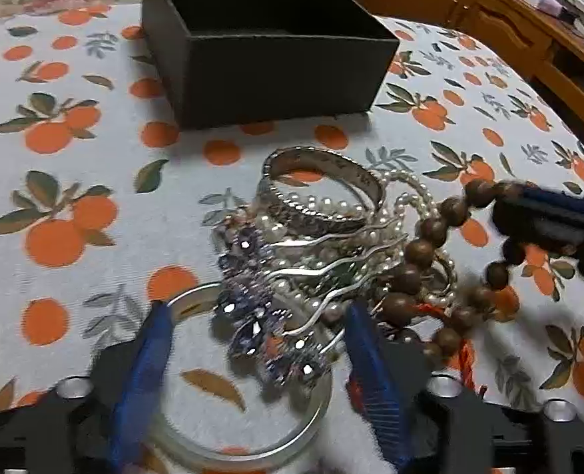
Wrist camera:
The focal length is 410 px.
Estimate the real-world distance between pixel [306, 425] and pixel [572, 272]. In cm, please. 20.8 centimetres
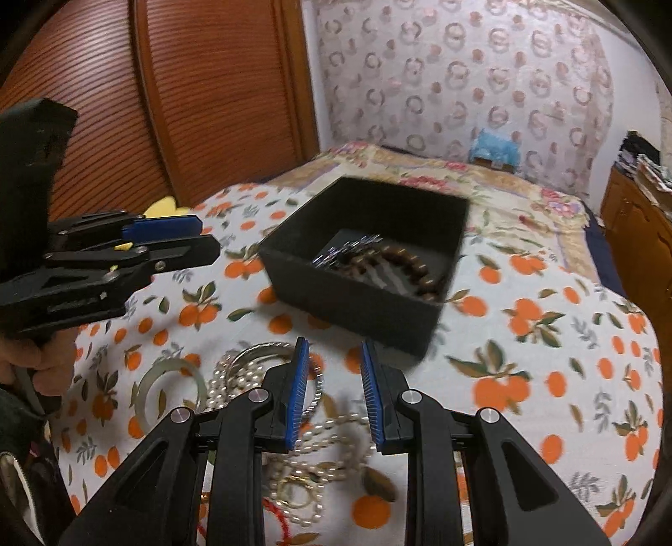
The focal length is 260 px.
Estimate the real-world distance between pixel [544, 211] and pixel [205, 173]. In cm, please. 139.4 centimetres
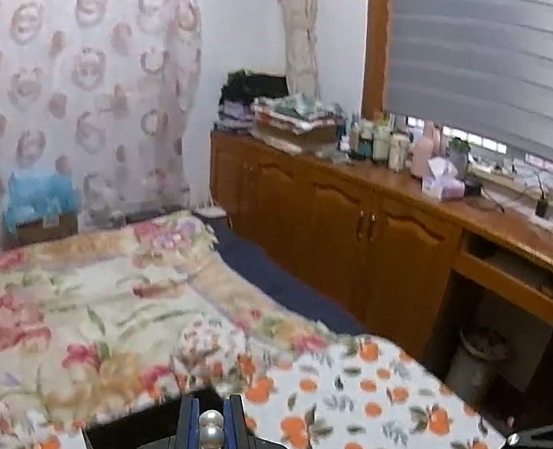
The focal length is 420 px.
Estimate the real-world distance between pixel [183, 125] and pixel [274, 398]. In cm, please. 199.3 centimetres
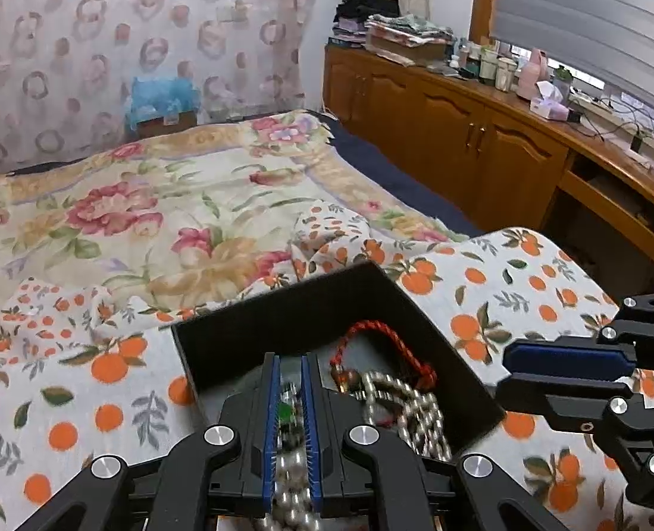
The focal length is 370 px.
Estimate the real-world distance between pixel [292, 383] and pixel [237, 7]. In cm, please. 199.0 centimetres
